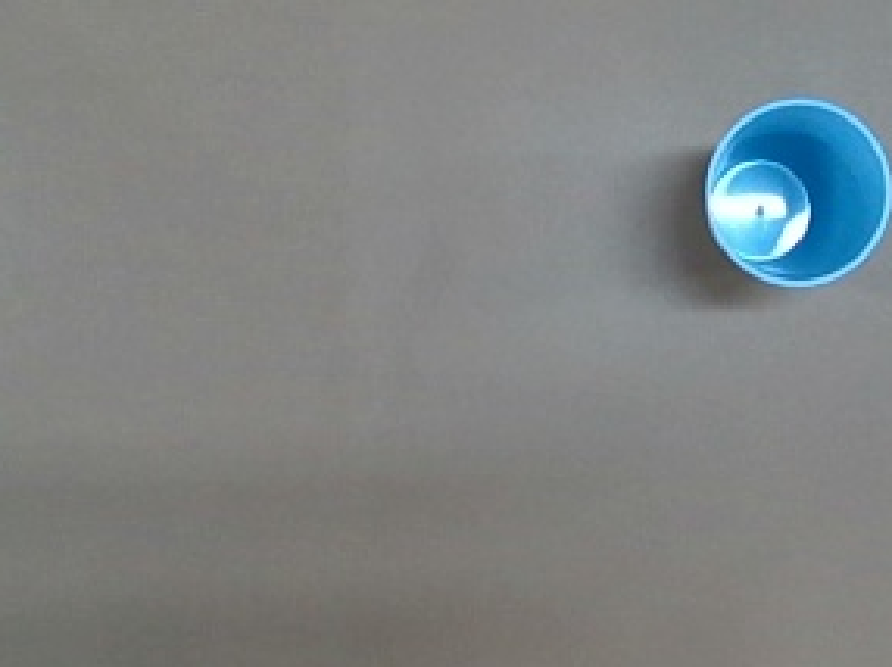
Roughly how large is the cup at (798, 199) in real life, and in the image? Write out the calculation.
True span ≈ 8.9 cm
Endpoints: (798, 101), (798, 285)
Span in the image = 285 − 101 = 184 px
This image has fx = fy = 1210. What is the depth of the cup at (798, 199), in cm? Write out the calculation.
Depth = focal length × true span / span in the image = 1210 × 8.9 / 184 = 58.5 cm
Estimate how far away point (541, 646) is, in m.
0.662
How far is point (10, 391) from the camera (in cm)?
65.1
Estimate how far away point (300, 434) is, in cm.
65.2
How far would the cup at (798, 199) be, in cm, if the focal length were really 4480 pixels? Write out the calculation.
Depth = focal length × true span / span in the image = 4480 × 8.9 / 184 = 216.7 cm
